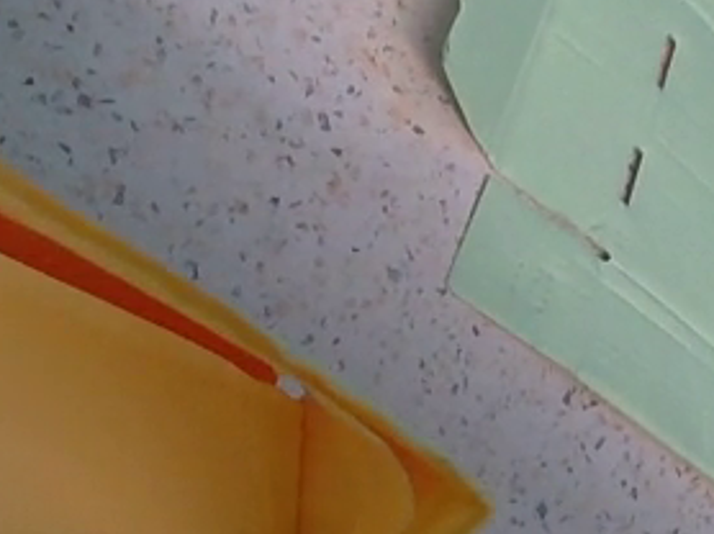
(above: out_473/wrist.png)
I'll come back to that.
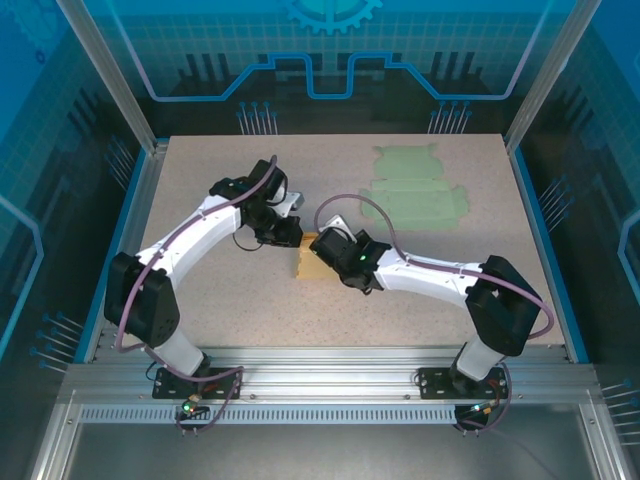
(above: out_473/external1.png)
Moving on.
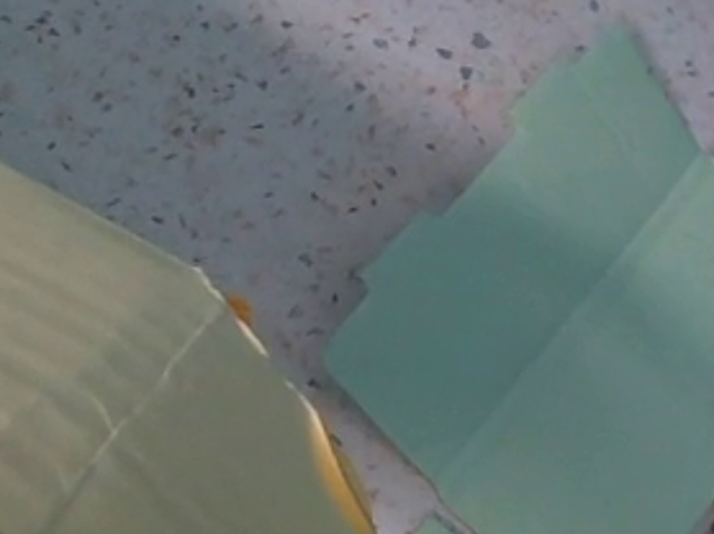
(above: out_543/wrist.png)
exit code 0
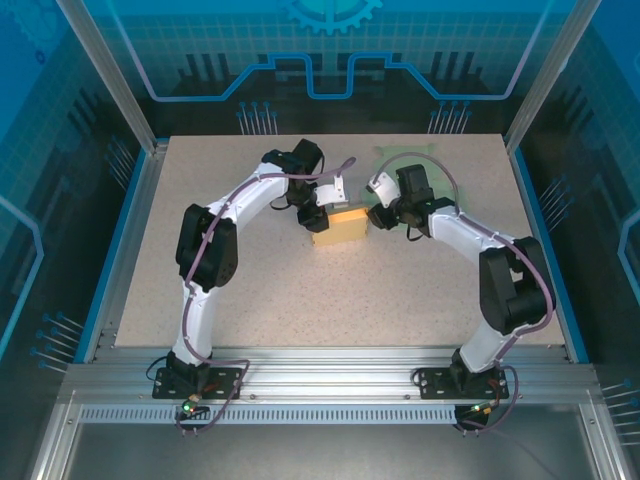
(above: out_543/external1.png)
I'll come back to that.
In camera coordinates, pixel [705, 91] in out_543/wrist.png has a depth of 23.2 centimetres.
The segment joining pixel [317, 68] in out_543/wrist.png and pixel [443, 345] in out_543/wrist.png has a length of 7.0 centimetres.
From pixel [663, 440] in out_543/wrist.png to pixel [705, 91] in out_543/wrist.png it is 8.2 centimetres.
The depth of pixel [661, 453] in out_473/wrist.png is 28.5 centimetres.
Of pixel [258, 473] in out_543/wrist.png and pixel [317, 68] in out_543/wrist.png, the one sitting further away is pixel [317, 68] in out_543/wrist.png.
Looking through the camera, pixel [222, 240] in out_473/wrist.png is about 22.0 centimetres away.
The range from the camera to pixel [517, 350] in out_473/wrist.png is 26.2 centimetres.
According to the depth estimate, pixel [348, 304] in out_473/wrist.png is 23.5 centimetres from the camera.
